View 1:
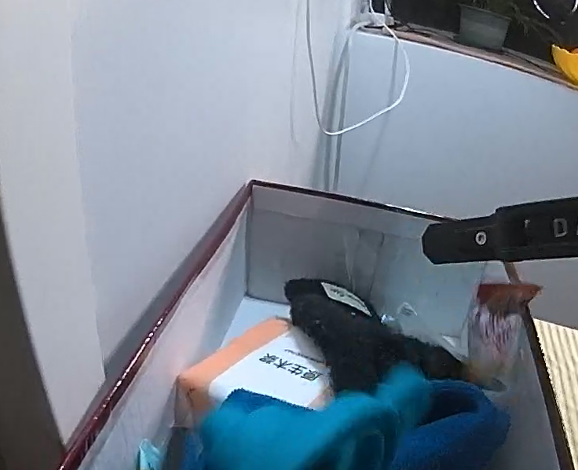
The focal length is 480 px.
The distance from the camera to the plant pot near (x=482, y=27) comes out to 1.15 m.
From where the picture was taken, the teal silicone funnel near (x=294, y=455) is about 0.09 m away.
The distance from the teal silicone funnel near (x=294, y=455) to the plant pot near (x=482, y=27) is 1.34 m.
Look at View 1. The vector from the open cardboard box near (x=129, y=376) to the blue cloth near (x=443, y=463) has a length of 0.13 m.
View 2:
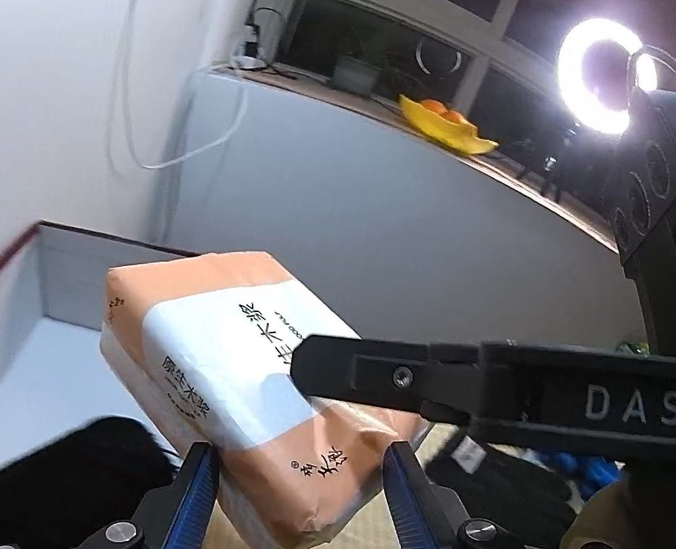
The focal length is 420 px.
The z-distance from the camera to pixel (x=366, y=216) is 0.75 m.
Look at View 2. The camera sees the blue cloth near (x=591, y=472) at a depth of 0.37 m.
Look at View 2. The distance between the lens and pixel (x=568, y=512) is 0.30 m.
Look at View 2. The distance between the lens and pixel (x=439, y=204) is 0.74 m.
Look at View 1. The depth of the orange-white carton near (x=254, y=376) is 0.24 m.
